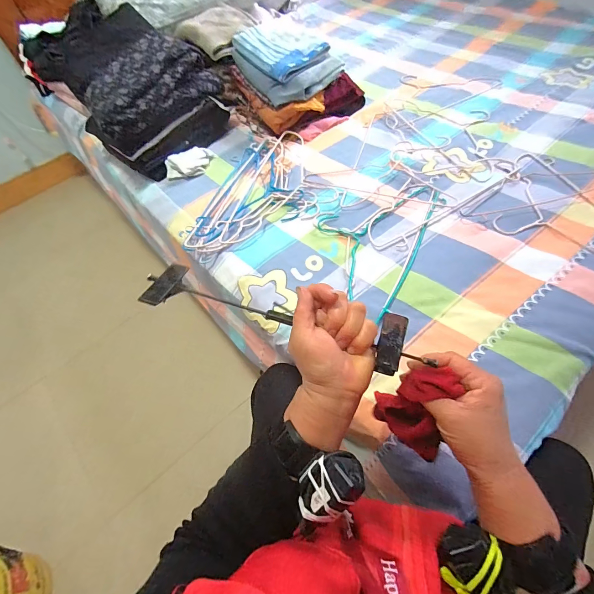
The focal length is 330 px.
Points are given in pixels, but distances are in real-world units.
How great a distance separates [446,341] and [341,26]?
1545 mm

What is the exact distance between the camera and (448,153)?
0.911 meters

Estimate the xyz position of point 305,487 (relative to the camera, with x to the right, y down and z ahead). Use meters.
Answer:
(0.008, 0.166, 0.289)

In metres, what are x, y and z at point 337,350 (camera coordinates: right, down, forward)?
(0.038, 0.049, 0.304)

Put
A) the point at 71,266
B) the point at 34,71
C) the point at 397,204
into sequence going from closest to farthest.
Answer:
the point at 397,204 < the point at 34,71 < the point at 71,266

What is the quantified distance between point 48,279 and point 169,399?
97.2 centimetres

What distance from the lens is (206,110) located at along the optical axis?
1.003m

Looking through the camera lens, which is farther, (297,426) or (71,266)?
(71,266)

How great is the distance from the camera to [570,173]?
0.824 metres

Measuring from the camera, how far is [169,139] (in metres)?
0.968

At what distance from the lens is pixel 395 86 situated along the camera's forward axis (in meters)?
1.137

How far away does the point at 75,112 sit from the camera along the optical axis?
1.245m

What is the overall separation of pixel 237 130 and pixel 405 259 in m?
0.732

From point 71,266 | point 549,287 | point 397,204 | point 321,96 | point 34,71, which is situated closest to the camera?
point 549,287

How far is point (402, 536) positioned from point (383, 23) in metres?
1.881

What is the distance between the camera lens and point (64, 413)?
112.8 cm

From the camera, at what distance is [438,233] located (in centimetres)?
74.6

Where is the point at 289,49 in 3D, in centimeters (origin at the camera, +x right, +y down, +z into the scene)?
(-2.1, -71.7, 95.9)

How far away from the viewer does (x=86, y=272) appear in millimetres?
1638

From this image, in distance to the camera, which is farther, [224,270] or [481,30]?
[481,30]

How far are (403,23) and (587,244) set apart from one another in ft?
4.408

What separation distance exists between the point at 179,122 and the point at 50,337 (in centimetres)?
110.7

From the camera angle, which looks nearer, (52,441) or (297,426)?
(297,426)
